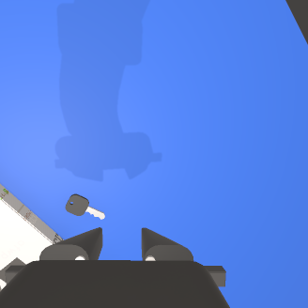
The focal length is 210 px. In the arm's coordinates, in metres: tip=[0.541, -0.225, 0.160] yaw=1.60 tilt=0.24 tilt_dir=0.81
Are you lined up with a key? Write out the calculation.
Key: at (82, 207)
Going straight down, the gripper lands at: (112, 187)
Gap right in the image ≈ -0.037 m
Gap up in the image ≈ -0.020 m
Image right, in the arm's axes = (cos(yaw), sin(yaw)) = (cos(1.60), sin(1.60)) = (-0.029, 1.000)
Image up, in the arm's axes = (-sin(yaw), cos(yaw)) = (-1.000, -0.029)
Move = gap right × image right + gap up × image up = -0.037 × (-0.029, 1.000) + (-0.020) × (-1.000, -0.029) = (0.021, -0.036) m
Target = tip + move = (0.541, -0.225) + (0.021, -0.036) = (0.562, -0.261) m
Length of the move = √(0.021² + (-0.036)²) = 0.042 m
Lined up (within 0.02 m)? 0.042 ≥ 0.02, so no
